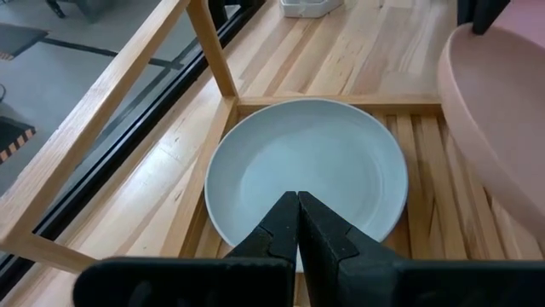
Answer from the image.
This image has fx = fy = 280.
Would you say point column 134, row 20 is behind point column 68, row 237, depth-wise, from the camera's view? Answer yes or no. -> Yes
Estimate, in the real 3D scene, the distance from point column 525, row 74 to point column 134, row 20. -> 124.1 inches
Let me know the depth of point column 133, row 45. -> 7.8 inches
